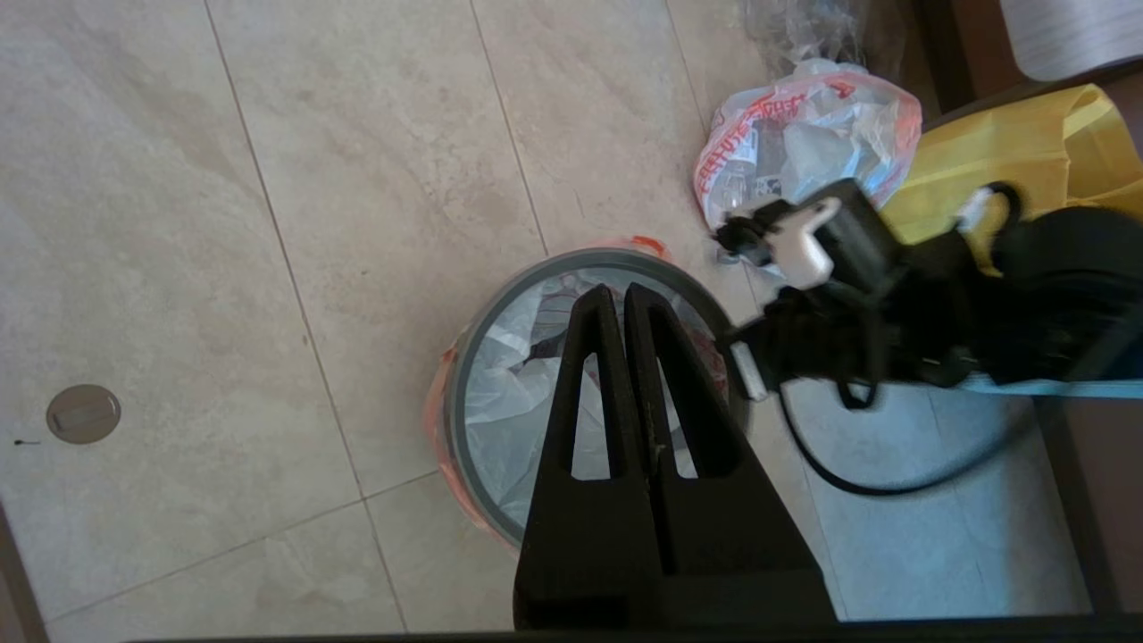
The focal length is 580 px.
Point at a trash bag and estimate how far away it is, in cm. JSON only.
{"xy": [811, 130], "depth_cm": 72.2}
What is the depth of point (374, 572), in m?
0.661
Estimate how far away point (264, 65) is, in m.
0.670
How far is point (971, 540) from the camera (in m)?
1.027
